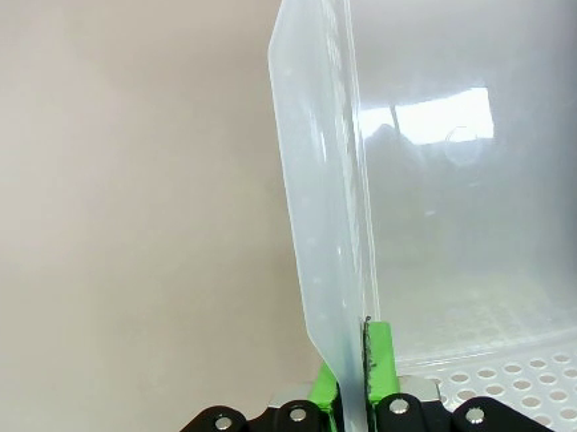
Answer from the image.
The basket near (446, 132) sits 207 mm from the camera.
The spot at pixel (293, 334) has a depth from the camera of 256 mm.
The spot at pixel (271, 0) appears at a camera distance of 209 mm.
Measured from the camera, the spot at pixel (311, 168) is 108 mm away.
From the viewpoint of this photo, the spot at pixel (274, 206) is 238 mm away.
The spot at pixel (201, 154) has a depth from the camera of 239 mm.
